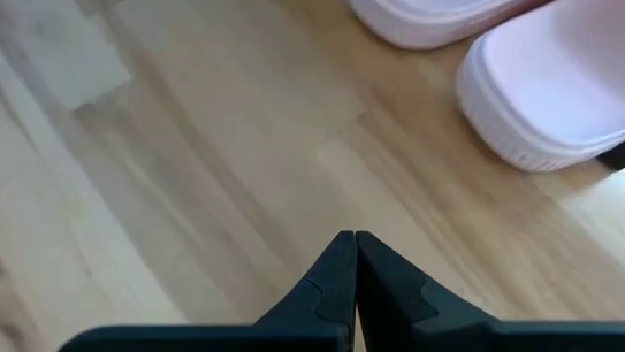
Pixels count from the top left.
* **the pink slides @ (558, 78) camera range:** 18.0 centimeters
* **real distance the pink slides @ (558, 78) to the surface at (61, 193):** 24.1 centimeters
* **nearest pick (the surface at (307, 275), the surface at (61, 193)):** the surface at (307, 275)
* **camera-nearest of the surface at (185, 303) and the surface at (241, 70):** the surface at (185, 303)
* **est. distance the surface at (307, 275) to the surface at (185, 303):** 10.1 centimeters
